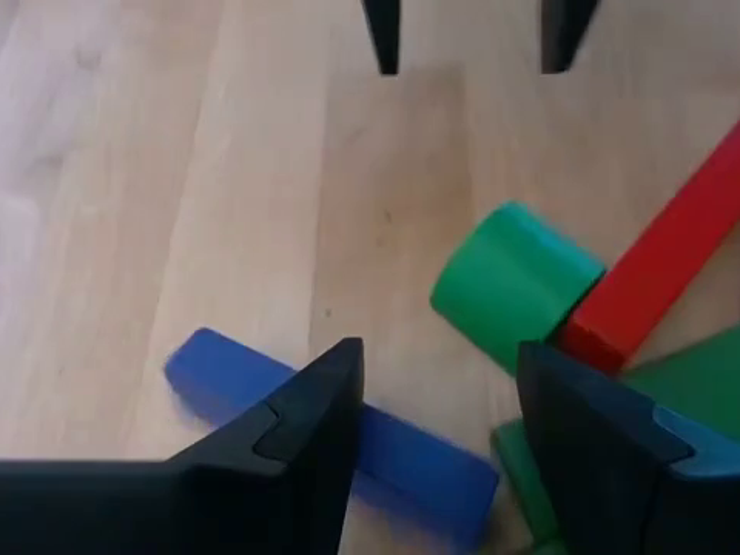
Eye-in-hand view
**The spot at 651,211 is how far from the spot at 204,82?
a) 2.9 inches b) 6.2 inches c) 13.2 inches**
b

**What's the distance from my viewpoint to the spot at 467,144?
a) 12.4 inches b) 6.2 inches c) 8.8 inches d) 4.4 inches**
b

**Using depth, how far is the spot at 617,62 from the spot at 467,144?
a) 2.4 inches b) 5.0 inches c) 22.3 inches d) 10.6 inches**
a

**Tell me which of the spot at 28,84 and the spot at 651,211 sits nearer to the lens.
a) the spot at 651,211 b) the spot at 28,84**
a

**For the spot at 617,62 and the spot at 585,378, which is farther from the camera?
a) the spot at 617,62 b) the spot at 585,378**
a

**Which lies at a shorter distance from the camera: the spot at 204,82 or the spot at 375,207?
a) the spot at 375,207 b) the spot at 204,82**
a

